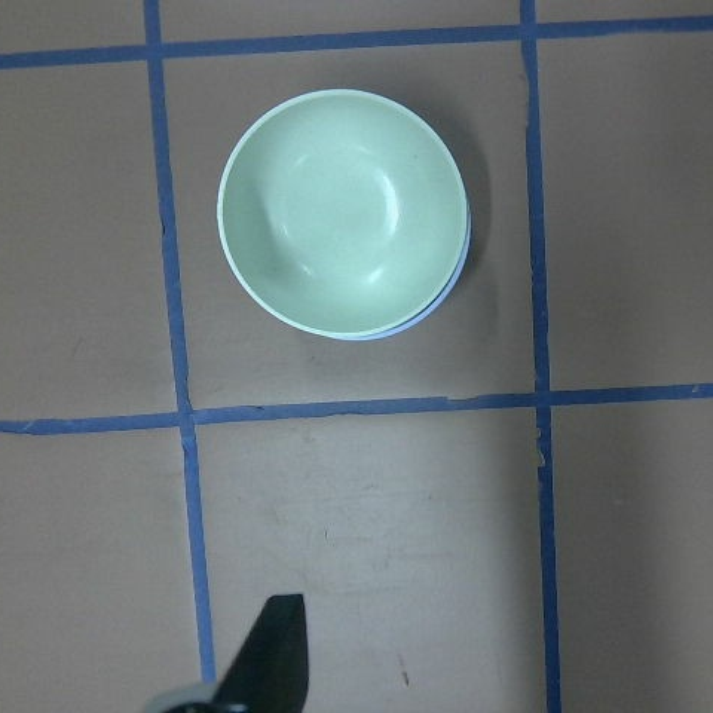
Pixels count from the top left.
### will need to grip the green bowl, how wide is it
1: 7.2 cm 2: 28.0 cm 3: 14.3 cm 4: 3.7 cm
3

